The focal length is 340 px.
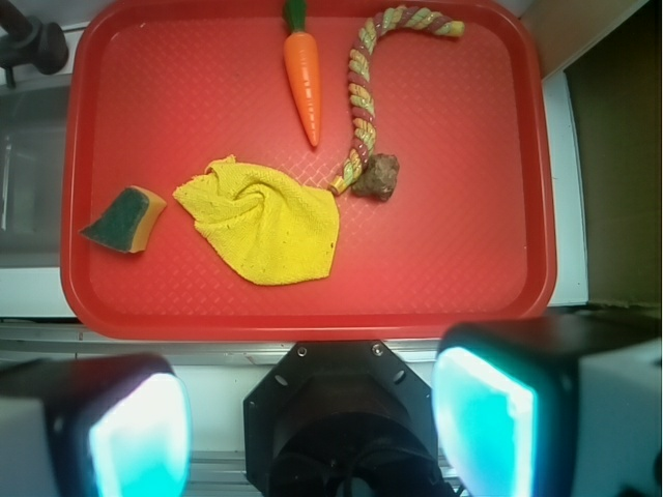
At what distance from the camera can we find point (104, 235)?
0.840ft

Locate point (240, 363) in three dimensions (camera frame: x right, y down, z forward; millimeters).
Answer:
(-61, 90, 278)

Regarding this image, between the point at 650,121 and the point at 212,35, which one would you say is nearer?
the point at 650,121

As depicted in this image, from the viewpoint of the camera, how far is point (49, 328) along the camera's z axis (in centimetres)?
27.9

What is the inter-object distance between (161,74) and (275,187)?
15.1 cm

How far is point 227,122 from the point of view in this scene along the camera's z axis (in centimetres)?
29.1

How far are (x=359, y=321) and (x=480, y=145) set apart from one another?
0.19 m

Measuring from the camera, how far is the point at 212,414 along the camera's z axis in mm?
276

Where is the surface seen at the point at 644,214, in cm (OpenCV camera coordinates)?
(26.4, -3.1, 24.7)

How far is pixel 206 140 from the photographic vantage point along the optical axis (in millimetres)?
289

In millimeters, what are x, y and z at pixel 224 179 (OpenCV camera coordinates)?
(-71, -58, 268)

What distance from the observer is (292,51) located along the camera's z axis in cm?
27.9

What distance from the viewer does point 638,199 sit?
9.92 inches

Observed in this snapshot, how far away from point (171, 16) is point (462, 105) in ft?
0.91

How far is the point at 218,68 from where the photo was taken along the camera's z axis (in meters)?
0.29

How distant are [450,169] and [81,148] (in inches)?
12.50

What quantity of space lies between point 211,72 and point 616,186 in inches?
14.41

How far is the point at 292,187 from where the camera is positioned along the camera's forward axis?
0.868ft

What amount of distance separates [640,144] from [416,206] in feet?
0.61
